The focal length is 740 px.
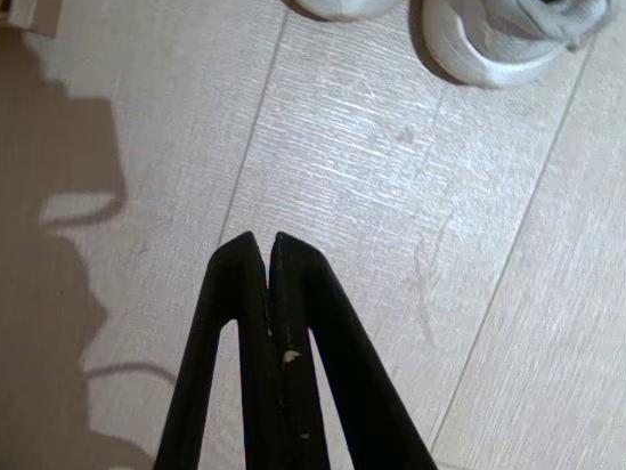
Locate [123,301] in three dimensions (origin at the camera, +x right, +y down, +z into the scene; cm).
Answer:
(-13.8, 4.9, 52.1)

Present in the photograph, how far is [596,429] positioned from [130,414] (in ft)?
1.172

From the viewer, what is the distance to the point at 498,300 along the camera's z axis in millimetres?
556

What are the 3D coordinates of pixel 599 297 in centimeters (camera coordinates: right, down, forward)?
(20.4, 4.6, 56.5)

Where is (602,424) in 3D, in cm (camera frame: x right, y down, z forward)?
(21.8, 14.6, 58.9)

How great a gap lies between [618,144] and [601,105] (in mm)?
30

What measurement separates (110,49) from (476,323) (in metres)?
0.324

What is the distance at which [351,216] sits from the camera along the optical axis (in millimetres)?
528

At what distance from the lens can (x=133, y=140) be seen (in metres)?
0.497

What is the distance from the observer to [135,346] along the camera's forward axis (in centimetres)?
53.0

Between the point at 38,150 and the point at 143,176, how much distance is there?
0.244 feet

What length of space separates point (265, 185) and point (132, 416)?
0.667 feet

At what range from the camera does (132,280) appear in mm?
518

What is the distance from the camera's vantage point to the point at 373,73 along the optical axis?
507 millimetres

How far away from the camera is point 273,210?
0.521m

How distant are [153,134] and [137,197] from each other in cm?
4.6

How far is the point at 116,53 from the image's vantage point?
0.484m

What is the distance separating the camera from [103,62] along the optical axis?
0.484 metres
